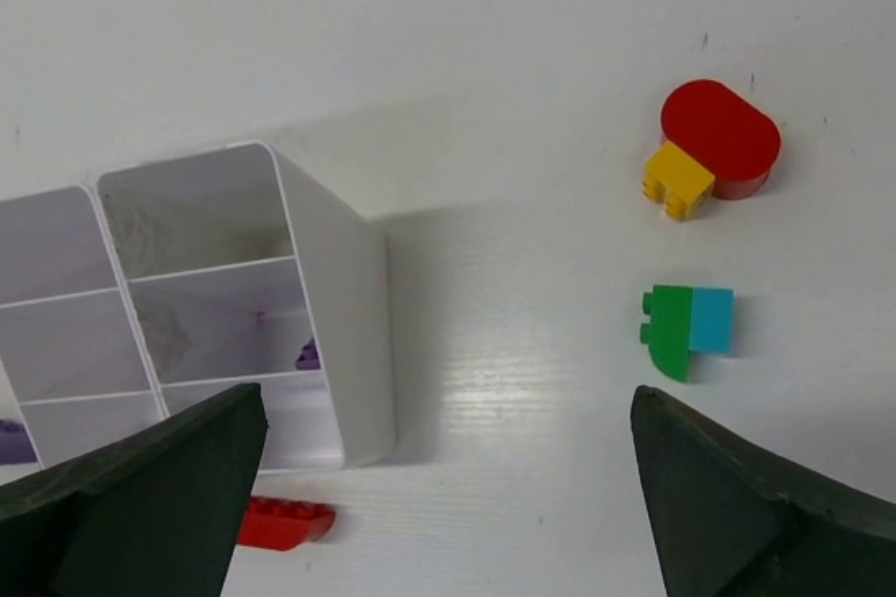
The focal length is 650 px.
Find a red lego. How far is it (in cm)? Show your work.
Pixel: (279, 525)
Edges: (283, 549), (289, 500)
Apparent size = √((289 − 283)² + (549 − 500)²) = 49 px
Real size ≈ 2.7 cm
Distance = focal length × real size / apparent size = 650 × 2.7 / 49 = 35.8 cm
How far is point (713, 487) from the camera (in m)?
0.10
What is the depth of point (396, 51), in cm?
41.7
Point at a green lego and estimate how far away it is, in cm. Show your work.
Pixel: (670, 304)
Edges: (663, 373), (667, 286)
Apparent size = √((667 − 663)² + (373 − 286)²) = 87 px
Real size ≈ 4.3 cm
Distance = focal length × real size / apparent size = 650 × 4.3 / 87 = 32.1 cm
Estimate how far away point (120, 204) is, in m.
0.31
